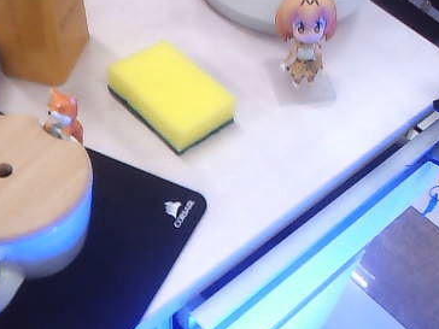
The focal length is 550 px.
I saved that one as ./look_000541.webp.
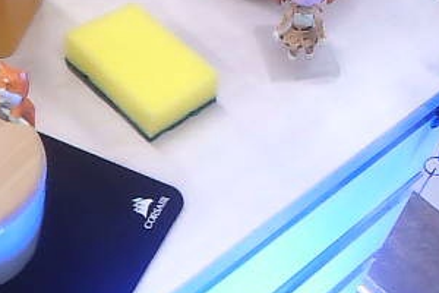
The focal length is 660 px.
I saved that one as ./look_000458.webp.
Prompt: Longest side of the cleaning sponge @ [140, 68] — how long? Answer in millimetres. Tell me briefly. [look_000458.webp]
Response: Somewhere around 106 millimetres.

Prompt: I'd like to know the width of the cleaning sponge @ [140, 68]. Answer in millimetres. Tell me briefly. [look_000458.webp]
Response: Approximately 74 millimetres.

